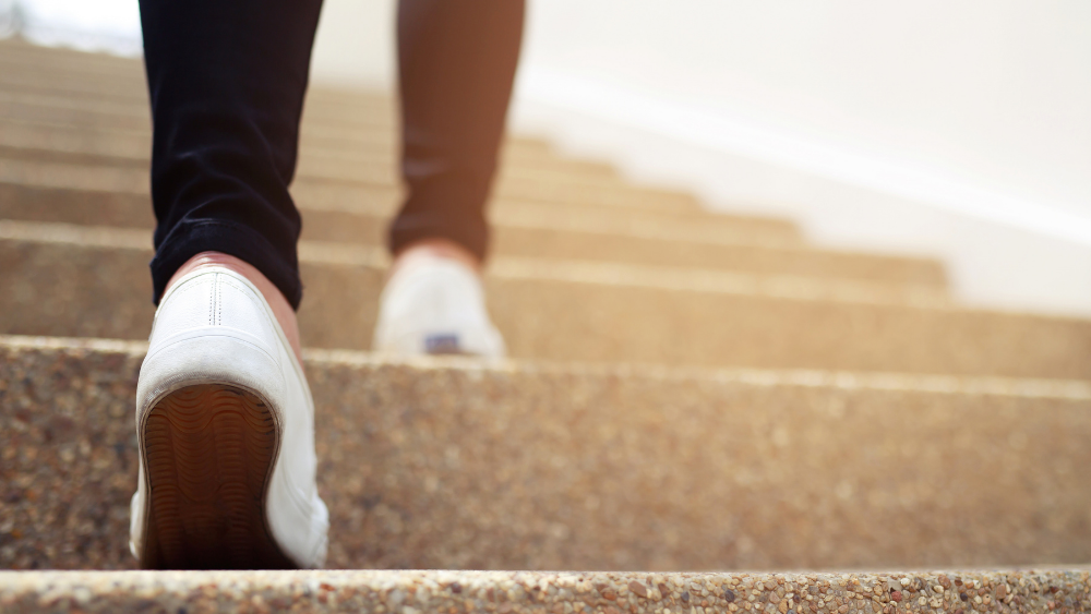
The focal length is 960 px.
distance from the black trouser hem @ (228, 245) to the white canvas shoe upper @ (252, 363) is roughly 9 centimeters
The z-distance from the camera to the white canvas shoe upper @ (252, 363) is 50 centimeters.
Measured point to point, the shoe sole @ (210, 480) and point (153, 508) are 4 centimeters apart.
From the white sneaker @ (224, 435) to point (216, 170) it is 17 centimeters.
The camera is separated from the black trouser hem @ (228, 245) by 56 centimeters.
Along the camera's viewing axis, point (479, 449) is 76 centimeters out.
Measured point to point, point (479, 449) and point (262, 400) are 30 centimeters apart.
